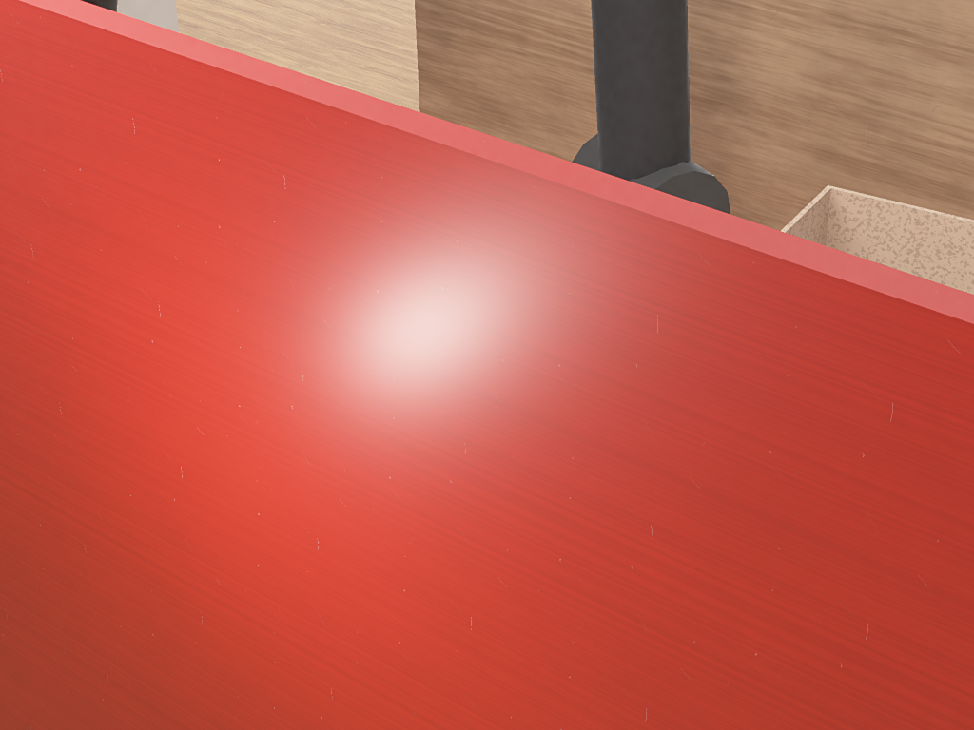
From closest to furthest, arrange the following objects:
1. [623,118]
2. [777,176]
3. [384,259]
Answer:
[384,259] < [623,118] < [777,176]

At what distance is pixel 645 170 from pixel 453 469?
68.1cm

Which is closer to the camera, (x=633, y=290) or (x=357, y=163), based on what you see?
(x=633, y=290)

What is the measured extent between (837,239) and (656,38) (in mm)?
223

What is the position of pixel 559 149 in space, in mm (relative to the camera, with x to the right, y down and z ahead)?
(89, -263, 2234)

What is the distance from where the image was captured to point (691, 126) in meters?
2.085

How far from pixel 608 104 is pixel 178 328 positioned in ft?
1.987

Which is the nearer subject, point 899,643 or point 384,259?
point 899,643

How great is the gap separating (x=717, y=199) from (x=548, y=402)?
0.757m

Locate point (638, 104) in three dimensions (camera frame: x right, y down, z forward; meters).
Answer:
(0.126, -0.217, 1.524)

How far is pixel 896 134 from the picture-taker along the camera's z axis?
1913 mm

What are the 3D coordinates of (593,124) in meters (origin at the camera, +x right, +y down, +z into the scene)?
(0.126, -0.287, 2.181)

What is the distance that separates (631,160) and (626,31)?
0.118m

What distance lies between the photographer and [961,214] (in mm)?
1904

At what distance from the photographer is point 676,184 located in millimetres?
1553

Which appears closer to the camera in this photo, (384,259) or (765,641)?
(765,641)

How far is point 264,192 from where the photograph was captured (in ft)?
3.067

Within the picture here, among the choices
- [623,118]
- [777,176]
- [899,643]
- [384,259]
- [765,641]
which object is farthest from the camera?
[777,176]

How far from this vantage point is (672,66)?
59.58 inches

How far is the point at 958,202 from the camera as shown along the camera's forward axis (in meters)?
1.900

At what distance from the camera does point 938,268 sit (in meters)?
1.474

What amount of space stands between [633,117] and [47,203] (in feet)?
1.990

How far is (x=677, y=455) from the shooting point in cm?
82.3
